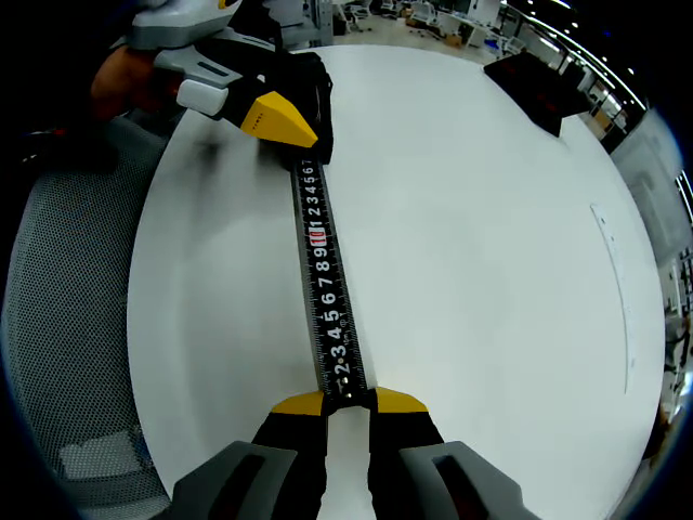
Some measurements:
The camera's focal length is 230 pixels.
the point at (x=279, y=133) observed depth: 12.3 centimeters
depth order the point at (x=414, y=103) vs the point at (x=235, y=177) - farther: The point at (x=414, y=103)
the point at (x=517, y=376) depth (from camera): 12.7 centimeters
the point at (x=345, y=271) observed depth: 14.6 centimeters
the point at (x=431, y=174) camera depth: 17.0 centimeters
